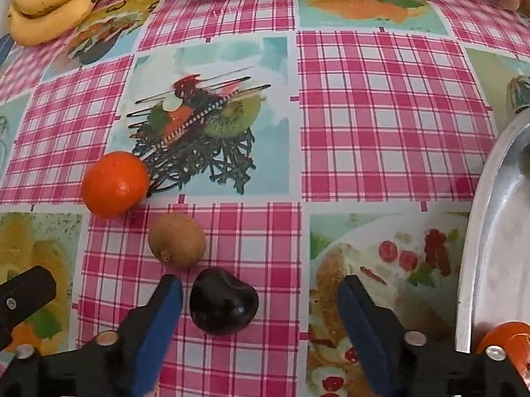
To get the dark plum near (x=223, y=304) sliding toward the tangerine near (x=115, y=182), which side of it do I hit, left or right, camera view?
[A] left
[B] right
[B] right
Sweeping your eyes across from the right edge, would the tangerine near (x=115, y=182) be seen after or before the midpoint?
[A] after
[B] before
[A] after
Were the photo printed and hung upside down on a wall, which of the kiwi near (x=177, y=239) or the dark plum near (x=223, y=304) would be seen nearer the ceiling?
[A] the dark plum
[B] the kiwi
[A] the dark plum
